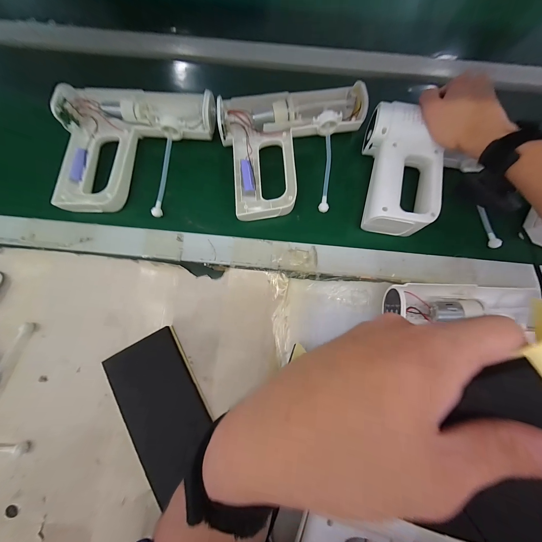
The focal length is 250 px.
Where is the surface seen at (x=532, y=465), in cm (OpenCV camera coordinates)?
(9.9, 7.3, 9.4)

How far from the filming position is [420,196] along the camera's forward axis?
353mm

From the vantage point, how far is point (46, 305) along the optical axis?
34.4cm

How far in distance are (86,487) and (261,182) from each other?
437 mm

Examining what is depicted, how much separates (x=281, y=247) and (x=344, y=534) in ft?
1.019

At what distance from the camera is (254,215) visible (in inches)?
13.73

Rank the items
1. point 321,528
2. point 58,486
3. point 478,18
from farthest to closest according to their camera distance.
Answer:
point 478,18 → point 58,486 → point 321,528

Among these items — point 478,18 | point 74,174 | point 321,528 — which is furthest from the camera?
point 478,18

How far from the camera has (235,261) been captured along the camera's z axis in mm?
347

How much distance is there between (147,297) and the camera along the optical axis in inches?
13.59

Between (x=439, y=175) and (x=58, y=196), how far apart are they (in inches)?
20.34

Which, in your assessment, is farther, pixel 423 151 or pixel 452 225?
pixel 452 225

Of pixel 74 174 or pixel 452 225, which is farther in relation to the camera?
pixel 452 225

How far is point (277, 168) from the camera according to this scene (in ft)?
1.164

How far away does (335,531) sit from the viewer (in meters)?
0.238

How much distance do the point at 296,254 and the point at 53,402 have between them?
363 mm

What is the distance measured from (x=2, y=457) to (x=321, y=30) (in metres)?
1.129

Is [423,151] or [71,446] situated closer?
[71,446]

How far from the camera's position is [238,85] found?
454 millimetres

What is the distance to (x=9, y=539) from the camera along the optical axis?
0.281 m

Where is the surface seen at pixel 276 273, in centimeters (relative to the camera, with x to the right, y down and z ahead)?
(0.7, 0.3, 34.2)

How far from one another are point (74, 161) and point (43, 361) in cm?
27.4

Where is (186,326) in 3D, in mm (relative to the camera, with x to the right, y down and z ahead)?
(-111, 73, 329)
